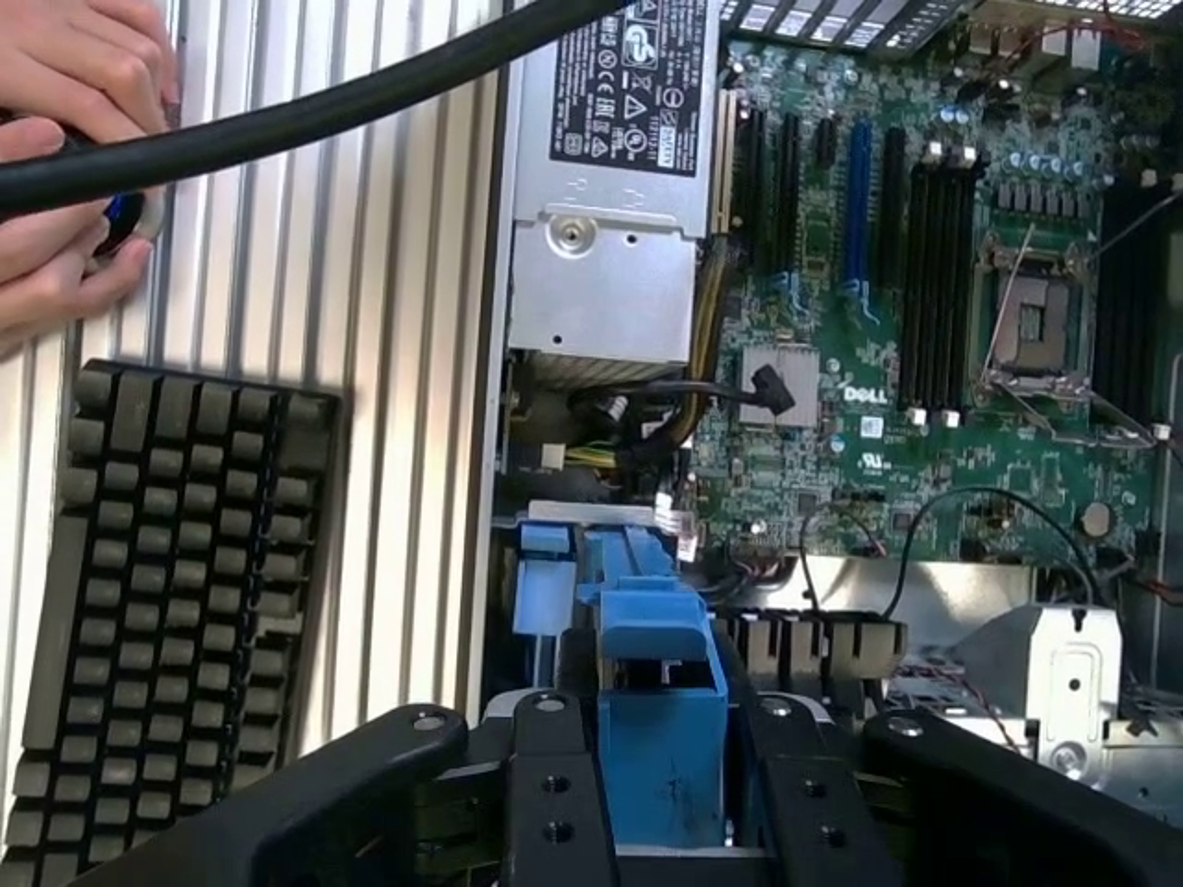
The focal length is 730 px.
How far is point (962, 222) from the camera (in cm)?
41.3
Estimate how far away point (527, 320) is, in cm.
24.0
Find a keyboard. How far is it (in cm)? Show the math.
Location: (165, 592)
Endpoints: (40, 619), (294, 658)
Span in the image = √((294 - 40)² + (658 - 619)²) = 257 px
True span ≈ 12.0 cm
Distance from the camera = focal length × true span / span in the image = 730 × 12.0 / 257 = 34.1 cm
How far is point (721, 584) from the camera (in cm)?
39.4
